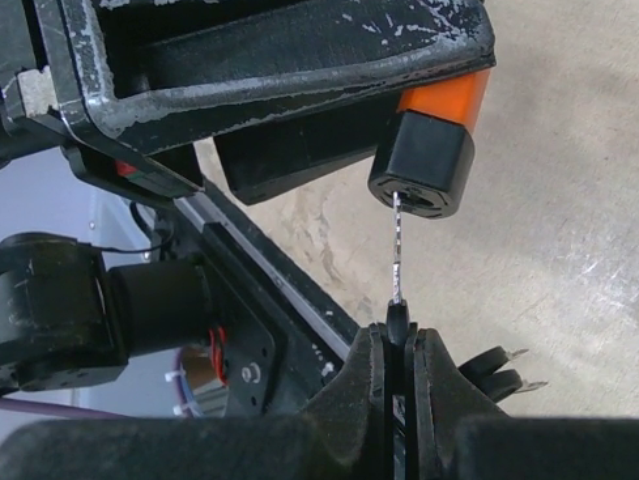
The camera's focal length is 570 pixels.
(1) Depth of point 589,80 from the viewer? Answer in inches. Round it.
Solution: 7 in.
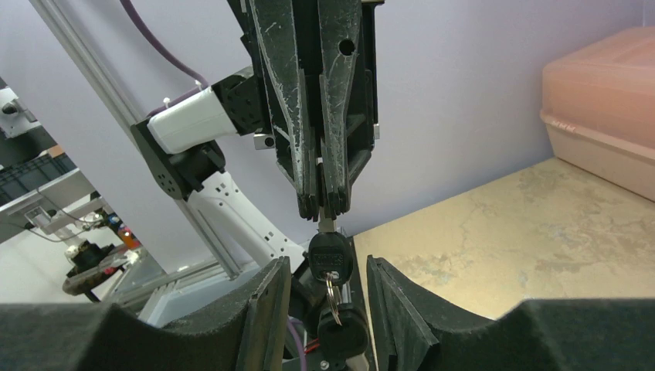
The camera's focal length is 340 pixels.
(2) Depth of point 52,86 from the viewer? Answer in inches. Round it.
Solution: 30 in.
